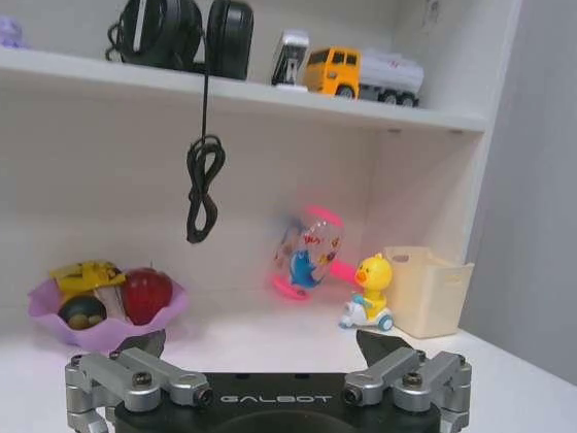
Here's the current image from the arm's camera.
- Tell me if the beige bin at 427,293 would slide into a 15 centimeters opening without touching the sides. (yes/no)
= Yes
